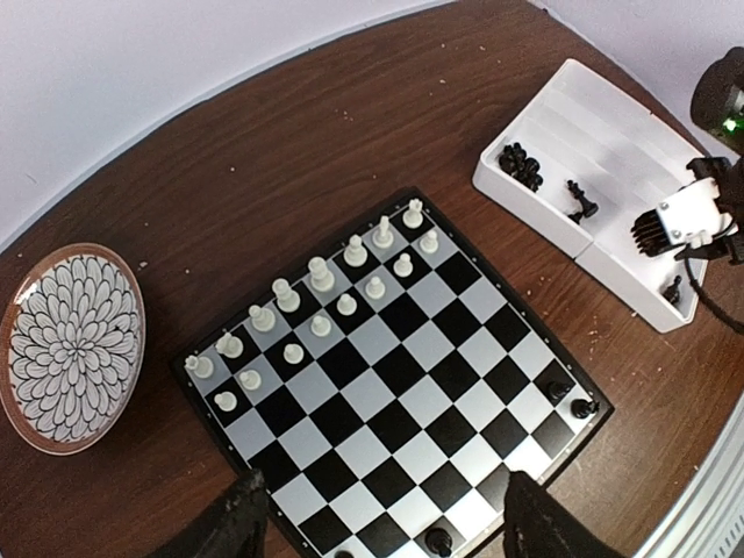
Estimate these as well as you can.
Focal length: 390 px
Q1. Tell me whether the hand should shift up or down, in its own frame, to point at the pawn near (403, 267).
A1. Down

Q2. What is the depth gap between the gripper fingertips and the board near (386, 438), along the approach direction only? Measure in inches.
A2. About 6.0 in

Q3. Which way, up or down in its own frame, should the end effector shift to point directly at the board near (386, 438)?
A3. Down

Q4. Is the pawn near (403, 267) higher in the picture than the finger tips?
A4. Yes

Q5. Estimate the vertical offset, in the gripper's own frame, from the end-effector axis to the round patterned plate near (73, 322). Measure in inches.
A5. Down: 2.8 in

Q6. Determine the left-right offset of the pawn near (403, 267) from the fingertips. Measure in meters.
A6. Right: 0.015 m

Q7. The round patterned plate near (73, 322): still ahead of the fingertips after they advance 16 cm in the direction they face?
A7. Yes

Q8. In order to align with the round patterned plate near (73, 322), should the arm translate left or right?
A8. Left

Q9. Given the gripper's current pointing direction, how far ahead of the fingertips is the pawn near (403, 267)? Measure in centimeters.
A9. About 24.4 cm

